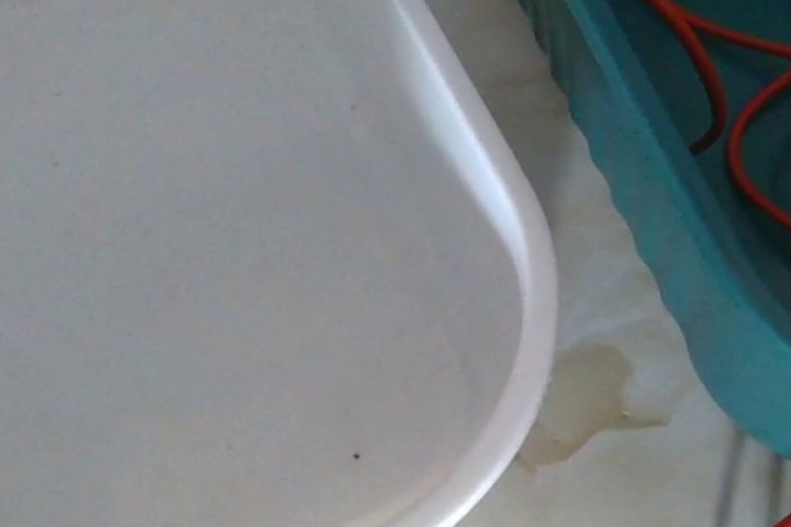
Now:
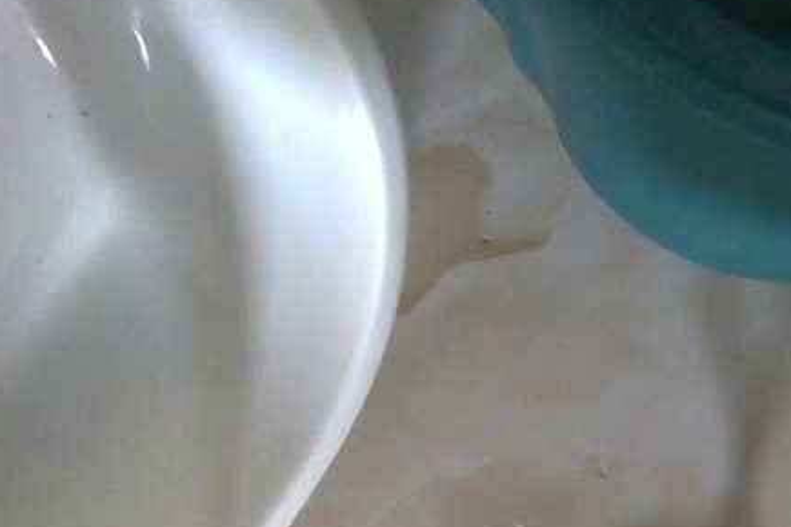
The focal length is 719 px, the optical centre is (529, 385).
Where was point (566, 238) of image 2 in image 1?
[682, 422]
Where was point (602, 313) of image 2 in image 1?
[704, 478]
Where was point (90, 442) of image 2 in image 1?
[328, 519]
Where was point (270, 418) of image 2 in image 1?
[460, 521]
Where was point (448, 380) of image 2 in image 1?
[590, 511]
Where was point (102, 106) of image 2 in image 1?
[368, 285]
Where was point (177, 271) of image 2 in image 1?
[406, 406]
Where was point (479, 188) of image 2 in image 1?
[623, 378]
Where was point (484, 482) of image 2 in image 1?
out of view
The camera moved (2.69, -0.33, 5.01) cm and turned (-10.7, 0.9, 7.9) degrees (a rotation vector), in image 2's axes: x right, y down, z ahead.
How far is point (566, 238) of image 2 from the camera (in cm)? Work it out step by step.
In image 1: (682, 422)
Lens distortion: small
Without the rotation = (682, 422) rotated by (10.7, -0.9, -7.9) degrees = (666, 267)
Disparity in x = 666 − 566 = 100 px
Pixels from centre = 666 − 529 = 137 px
Depth = (focal length × move right − pixels from centre × move ahead) / disparity = (719 × 2.69 − 137 × 5.01) / 100 = (1934.11 − 686.37) / 100 = 1247.74 / 100 = 12.5 cm
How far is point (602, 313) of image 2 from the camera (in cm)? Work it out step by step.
In image 1: (704, 478)
Lens distortion: small
Without the rotation = (704, 478) rotated by (10.7, -0.9, -7.9) degrees = (693, 320)
Disparity in x = 693 − 602 = 91 px
Pixels from centre = 693 − 529 = 164 px
Depth = (focal length × move right − pixels from centre × move ahead) / disparity = (719 × 2.69 − 164 × 5.01) / 91 = (1934.11 − 821.64) / 91 = 1112.47 / 91 = 12.2 cm
